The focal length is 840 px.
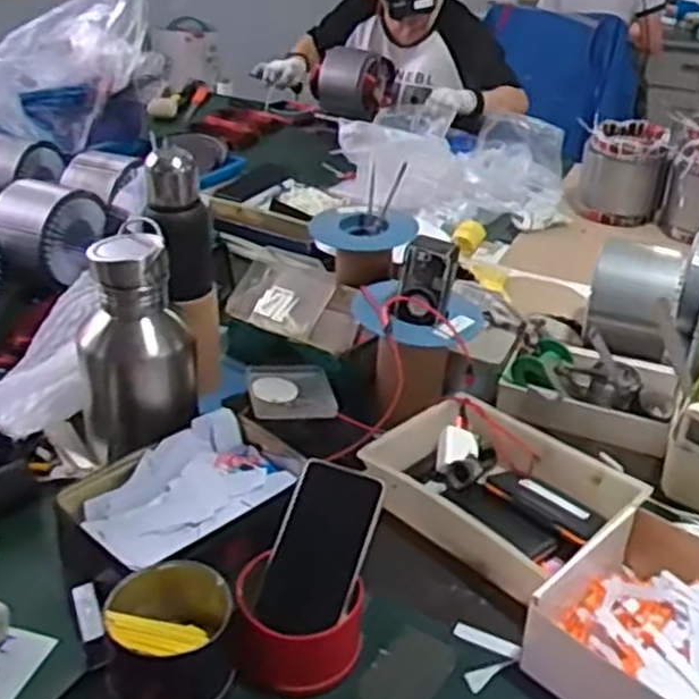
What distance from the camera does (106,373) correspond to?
3.078ft

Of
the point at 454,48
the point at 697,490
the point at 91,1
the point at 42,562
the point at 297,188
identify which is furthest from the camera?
the point at 454,48

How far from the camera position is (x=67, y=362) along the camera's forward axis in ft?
3.42

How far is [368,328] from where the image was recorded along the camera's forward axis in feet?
3.56

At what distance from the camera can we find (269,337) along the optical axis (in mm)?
1103

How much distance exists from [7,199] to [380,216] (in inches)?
24.20

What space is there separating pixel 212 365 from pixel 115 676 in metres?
0.47

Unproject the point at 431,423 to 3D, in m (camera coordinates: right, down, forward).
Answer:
(0.094, 0.084, 0.957)

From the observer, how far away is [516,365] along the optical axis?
1105mm

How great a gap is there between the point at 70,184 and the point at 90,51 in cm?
48.0

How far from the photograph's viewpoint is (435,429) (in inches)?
37.62

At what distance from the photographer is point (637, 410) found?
1.04 metres

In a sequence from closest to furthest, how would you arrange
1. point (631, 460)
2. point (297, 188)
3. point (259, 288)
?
point (631, 460)
point (259, 288)
point (297, 188)

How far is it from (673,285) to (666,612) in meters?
0.51

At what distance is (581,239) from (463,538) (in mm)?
901

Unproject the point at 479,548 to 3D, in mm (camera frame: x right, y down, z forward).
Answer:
(126, 192, 823)

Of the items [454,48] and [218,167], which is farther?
[454,48]

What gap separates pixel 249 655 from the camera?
716 mm

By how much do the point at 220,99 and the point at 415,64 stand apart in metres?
0.59

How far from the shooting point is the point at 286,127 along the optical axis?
7.006 feet

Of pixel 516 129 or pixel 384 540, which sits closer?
pixel 384 540

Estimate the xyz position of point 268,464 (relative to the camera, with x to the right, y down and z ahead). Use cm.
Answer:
(-8.7, 12.3, 90.8)

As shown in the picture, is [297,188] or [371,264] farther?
[297,188]
